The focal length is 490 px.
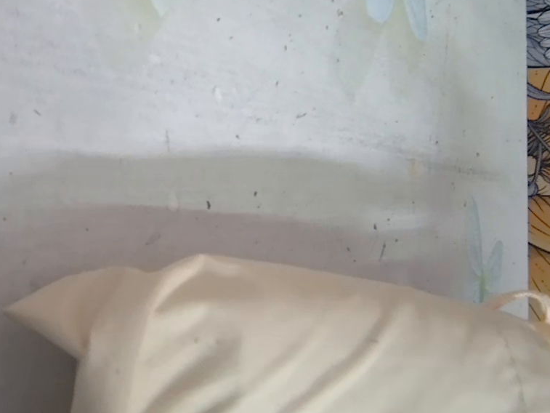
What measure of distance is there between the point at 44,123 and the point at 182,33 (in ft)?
0.191

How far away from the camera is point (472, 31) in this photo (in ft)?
1.391

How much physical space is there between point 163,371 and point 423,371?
0.077 m

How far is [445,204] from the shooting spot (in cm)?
35.9

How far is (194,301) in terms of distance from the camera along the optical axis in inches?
4.40

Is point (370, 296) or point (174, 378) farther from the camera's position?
point (370, 296)

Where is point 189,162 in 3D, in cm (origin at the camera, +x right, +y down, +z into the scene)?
(-2.6, -1.3, 14.8)

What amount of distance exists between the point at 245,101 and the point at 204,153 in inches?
1.15

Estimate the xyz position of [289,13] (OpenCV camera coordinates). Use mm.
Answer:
(3, -70, 201)

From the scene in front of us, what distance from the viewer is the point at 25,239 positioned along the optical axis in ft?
0.323

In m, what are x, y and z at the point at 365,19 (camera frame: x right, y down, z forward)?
(0.039, -0.084, 0.263)

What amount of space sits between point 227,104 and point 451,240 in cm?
24.3

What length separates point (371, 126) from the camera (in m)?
0.265

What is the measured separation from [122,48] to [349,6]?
0.486 ft

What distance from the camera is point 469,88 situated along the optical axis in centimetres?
41.2

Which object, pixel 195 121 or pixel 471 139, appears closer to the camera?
pixel 195 121

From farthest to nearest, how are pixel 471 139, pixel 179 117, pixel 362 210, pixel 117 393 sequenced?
pixel 471 139 → pixel 362 210 → pixel 179 117 → pixel 117 393

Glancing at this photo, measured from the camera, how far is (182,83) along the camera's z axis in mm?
146

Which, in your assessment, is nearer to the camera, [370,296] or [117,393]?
[117,393]

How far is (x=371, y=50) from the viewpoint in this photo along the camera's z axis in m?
0.268

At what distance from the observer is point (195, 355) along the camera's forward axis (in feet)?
0.359

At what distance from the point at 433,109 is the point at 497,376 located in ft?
0.681

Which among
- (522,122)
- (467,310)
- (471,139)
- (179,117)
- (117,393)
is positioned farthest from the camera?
(522,122)
